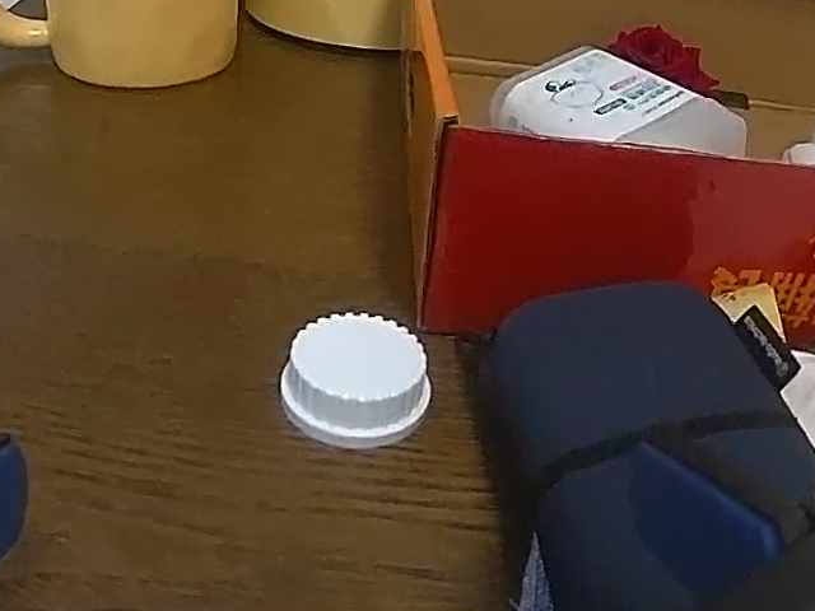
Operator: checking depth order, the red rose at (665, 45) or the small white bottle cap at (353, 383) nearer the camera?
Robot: The small white bottle cap.
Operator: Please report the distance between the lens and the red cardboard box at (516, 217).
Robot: 26.5 cm.
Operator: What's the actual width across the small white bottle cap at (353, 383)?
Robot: 4.0 cm.
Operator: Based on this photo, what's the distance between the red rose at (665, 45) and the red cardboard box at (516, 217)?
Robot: 22.0 cm.
